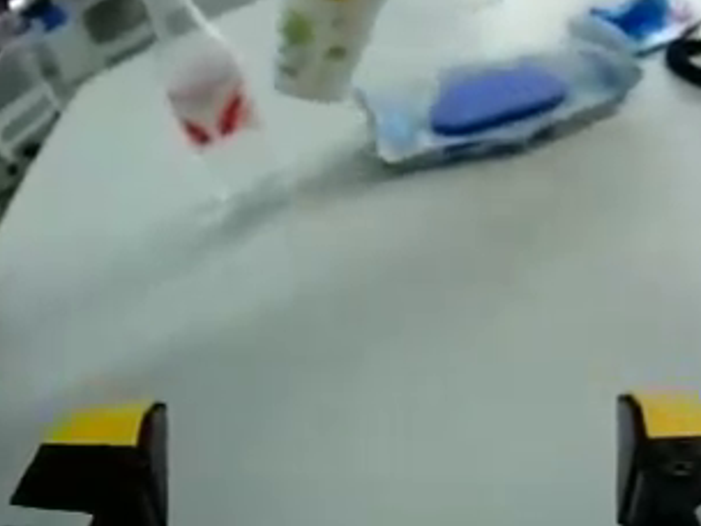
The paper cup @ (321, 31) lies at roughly 30 cm from the camera.
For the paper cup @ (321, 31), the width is 6 cm.
